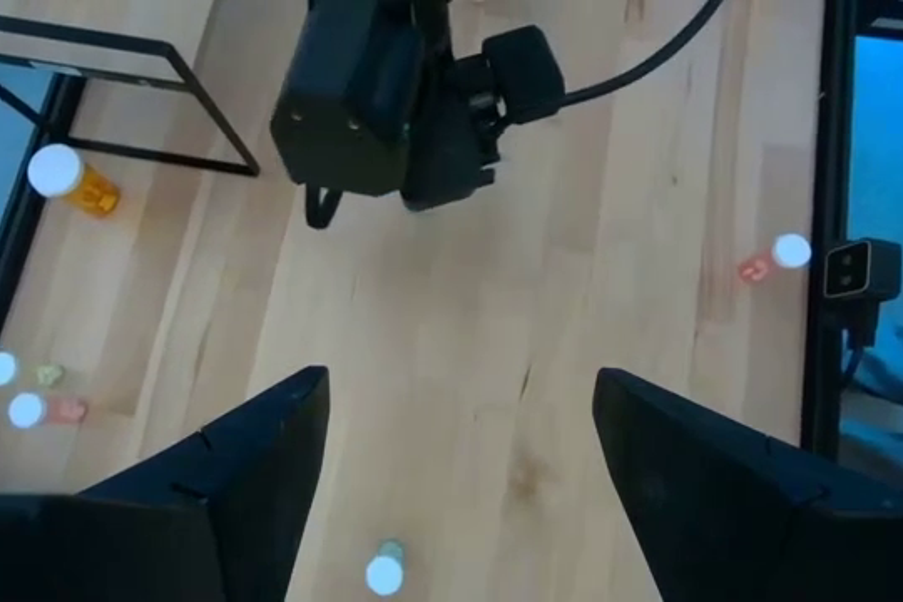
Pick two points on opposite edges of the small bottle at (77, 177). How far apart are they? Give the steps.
True size ≈ 3.7 cm
Edge pixels: (60, 198), (88, 165)
Size in pixels = √((88 - 60)² + (198 - 165)²) = 43 px
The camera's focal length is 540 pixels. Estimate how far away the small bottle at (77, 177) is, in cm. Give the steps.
Distance from the camera = focal length · true size / size in pixels = 540 · 3.7 / 43 = 46.5 cm
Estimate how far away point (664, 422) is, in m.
0.08
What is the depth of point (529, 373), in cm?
46.8
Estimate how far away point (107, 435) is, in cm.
47.0
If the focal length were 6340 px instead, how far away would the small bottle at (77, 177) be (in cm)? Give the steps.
Distance from the camera = focal length · true size / size in pixels = 6340 · 3.7 / 43 = 545.5 cm
